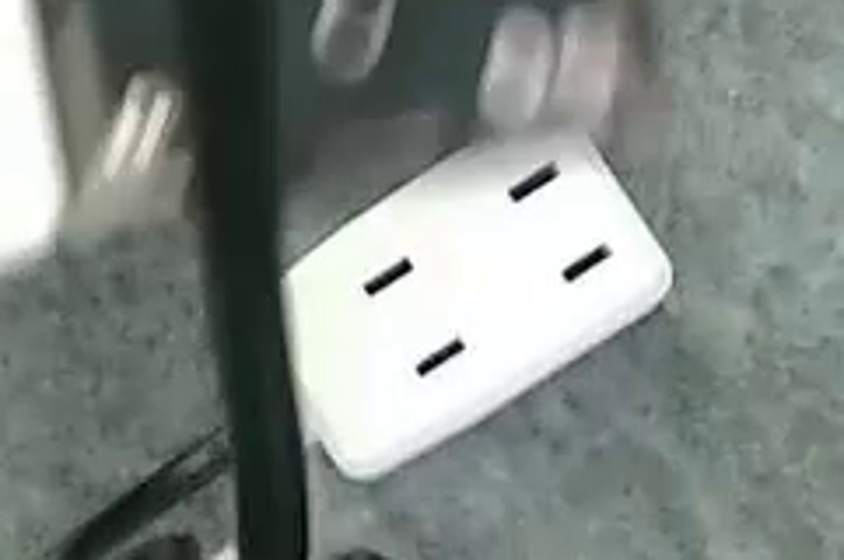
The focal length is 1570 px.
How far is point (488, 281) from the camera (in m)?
0.197
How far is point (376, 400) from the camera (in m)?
0.196
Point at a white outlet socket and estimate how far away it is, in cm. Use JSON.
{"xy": [474, 302], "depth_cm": 19.6}
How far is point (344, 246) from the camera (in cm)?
19.8
